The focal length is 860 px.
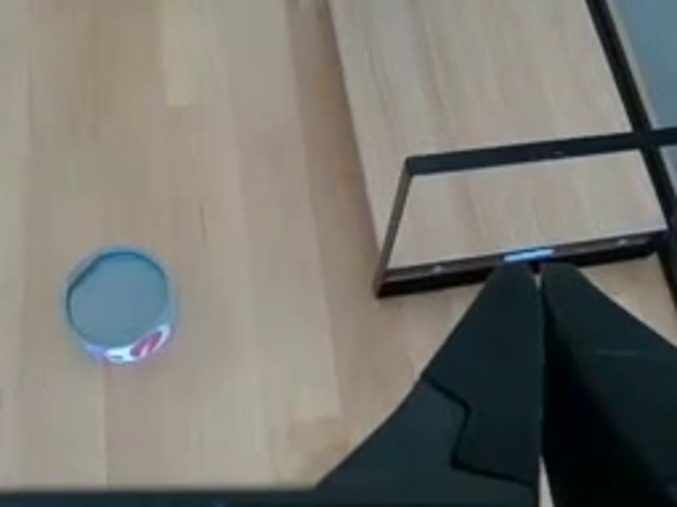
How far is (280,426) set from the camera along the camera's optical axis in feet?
1.805

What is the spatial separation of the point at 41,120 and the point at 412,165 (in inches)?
12.73

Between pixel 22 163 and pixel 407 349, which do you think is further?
pixel 22 163

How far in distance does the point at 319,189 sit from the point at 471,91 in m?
0.128

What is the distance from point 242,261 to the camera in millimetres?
591

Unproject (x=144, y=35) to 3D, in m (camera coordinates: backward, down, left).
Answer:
(-0.659, -0.167, 0.145)

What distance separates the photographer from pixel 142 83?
2.106ft

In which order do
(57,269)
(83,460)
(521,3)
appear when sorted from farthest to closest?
(521,3) → (57,269) → (83,460)

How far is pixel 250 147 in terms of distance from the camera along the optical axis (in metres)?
0.625

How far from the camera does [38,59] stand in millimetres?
646

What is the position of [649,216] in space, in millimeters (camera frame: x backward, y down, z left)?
(-568, -25, -213)

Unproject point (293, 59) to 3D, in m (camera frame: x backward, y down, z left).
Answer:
(-0.657, -0.150, 0.033)

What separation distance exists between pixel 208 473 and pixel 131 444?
49 millimetres

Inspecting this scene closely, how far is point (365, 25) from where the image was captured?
619 mm

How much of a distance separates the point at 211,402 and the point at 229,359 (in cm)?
2.8

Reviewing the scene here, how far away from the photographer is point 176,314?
0.562 m

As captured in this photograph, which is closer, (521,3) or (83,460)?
(83,460)

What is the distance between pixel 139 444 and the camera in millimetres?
543

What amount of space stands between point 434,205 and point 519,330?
1.591 ft

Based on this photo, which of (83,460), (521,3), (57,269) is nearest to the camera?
(83,460)

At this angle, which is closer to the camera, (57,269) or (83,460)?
(83,460)

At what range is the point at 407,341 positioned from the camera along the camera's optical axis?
0.574 meters

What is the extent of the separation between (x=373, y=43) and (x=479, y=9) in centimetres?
8.9
